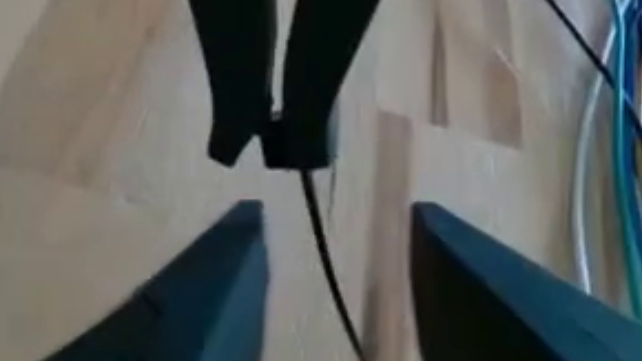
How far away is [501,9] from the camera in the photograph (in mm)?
233

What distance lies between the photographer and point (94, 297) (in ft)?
0.460

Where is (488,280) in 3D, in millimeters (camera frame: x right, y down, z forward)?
(18, 11, 80)

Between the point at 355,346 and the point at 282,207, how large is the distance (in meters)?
0.035

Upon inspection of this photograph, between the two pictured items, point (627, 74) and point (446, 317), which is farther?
point (627, 74)

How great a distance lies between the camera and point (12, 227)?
0.142 m

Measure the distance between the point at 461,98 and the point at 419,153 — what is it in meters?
0.027

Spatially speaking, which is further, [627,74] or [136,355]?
[627,74]

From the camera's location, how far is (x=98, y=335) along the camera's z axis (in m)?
0.065

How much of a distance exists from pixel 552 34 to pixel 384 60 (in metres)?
0.066

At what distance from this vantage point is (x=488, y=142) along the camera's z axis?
196 millimetres

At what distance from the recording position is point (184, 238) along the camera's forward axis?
153 mm

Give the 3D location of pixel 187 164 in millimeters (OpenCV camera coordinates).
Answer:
(-31, -4, 164)

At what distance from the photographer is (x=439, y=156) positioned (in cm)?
18.8

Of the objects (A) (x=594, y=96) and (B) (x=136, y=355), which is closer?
(B) (x=136, y=355)

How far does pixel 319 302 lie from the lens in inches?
6.09

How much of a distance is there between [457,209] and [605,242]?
0.133ft
